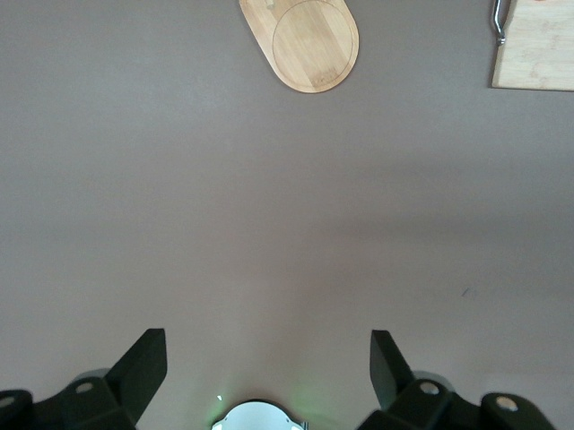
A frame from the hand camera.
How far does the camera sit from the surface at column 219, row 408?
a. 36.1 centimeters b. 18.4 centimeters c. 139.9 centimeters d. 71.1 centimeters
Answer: d
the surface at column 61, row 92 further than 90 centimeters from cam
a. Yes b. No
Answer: b
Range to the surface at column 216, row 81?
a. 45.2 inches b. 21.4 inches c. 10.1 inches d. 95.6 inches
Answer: b
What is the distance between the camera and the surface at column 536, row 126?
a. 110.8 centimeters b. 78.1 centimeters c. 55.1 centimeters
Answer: c
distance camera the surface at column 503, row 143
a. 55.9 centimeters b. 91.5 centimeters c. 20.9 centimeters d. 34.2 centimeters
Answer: a
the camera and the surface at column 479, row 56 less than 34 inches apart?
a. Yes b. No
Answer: a
